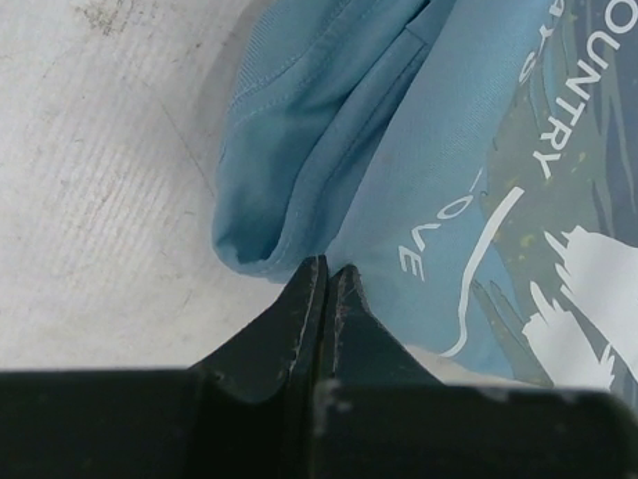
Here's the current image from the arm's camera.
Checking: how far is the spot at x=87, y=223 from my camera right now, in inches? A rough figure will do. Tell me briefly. In this image, the depth of the spot at x=87, y=223 is roughly 8 inches.
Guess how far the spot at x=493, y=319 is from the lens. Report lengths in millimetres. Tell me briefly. From where the picture was taken, the spot at x=493, y=319 is about 188 millimetres away.
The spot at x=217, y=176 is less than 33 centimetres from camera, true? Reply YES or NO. YES.
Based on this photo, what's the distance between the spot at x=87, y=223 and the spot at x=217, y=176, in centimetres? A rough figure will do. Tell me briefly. The spot at x=217, y=176 lies at a distance from the spot at x=87, y=223 of about 5 centimetres.
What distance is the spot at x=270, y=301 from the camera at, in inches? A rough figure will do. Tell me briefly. The camera is separated from the spot at x=270, y=301 by 8 inches.
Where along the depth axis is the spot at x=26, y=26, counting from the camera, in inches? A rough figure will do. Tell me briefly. The distance between the lens and the spot at x=26, y=26 is 7 inches.
